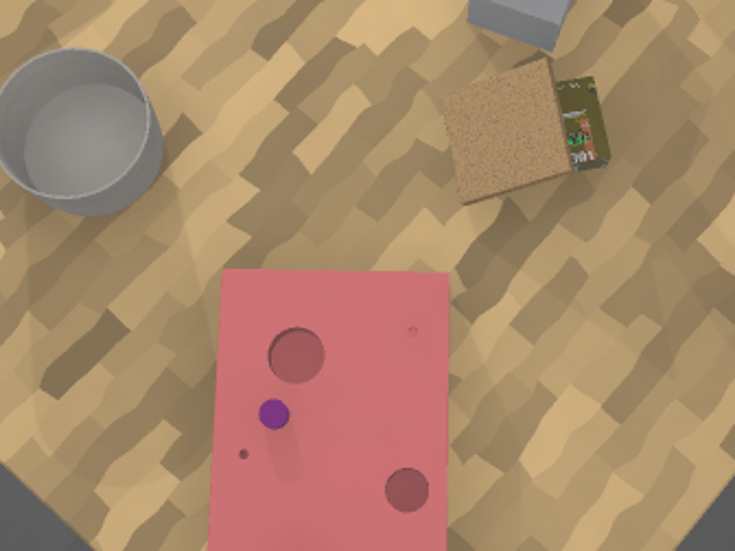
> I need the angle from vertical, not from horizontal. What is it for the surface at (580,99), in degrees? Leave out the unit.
90
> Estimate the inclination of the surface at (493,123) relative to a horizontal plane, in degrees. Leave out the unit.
27
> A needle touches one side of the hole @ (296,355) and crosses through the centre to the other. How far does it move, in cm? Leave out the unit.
3.7
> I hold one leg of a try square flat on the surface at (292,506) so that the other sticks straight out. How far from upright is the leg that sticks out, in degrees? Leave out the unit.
0
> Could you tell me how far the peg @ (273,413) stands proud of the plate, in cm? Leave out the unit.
1.0
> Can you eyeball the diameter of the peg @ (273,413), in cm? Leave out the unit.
1.9
